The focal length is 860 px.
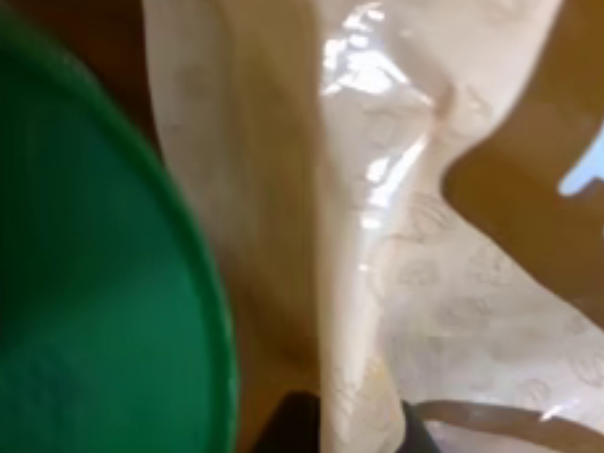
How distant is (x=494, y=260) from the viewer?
181mm

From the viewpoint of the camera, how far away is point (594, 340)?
0.647 feet

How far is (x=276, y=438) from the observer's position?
0.273 feet

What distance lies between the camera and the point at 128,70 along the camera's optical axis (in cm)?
14.4

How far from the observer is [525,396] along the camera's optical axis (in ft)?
0.628

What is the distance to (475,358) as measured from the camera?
0.183m

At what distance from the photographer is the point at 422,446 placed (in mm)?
82

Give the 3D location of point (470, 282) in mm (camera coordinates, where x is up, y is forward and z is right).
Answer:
(-11, 178, 35)

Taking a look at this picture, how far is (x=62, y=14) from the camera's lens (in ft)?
0.456

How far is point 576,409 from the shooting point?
0.198 meters
